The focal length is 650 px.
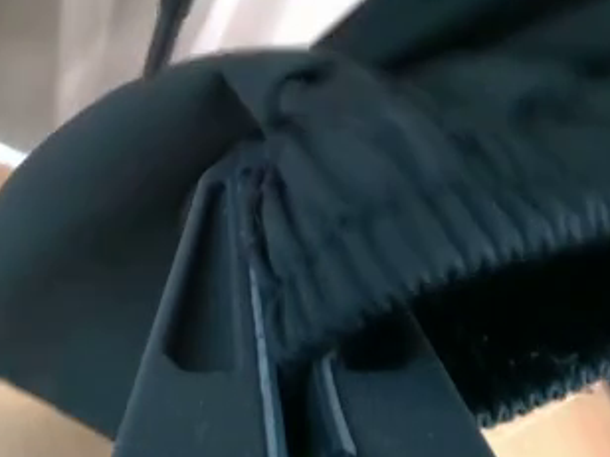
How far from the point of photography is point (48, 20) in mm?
789

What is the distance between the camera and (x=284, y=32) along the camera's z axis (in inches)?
41.46

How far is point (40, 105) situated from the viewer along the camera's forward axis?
984mm

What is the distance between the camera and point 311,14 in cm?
101.1

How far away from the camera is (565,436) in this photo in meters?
1.372

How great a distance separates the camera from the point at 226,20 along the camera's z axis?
39.11 inches
